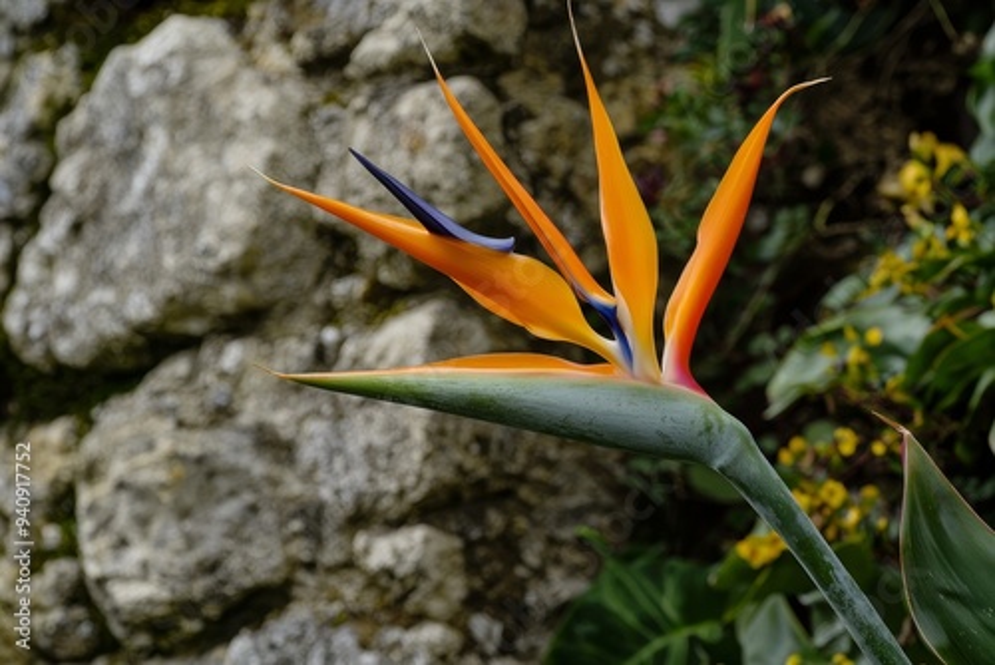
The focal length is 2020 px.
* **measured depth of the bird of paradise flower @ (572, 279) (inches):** 26.2
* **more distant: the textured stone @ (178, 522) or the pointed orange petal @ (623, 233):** textured stone
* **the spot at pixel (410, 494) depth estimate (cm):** 110.5
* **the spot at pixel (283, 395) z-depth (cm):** 119.3
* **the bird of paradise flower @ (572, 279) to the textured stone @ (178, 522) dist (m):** 0.556
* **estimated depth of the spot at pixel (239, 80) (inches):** 49.2
